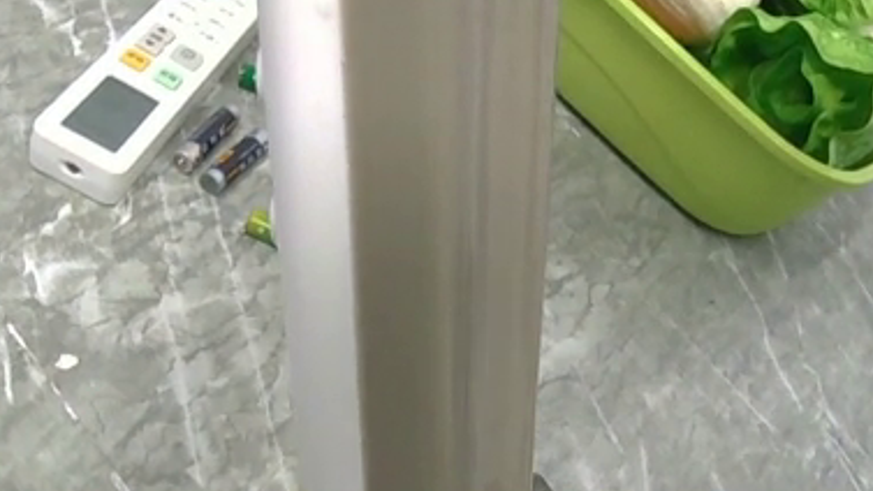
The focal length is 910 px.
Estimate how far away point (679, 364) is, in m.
0.453
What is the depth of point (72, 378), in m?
0.294
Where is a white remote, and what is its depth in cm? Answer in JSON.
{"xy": [114, 116], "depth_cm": 33.8}
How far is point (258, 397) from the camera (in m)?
0.324
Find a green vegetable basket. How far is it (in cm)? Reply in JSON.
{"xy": [624, 75], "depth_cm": 49.3}
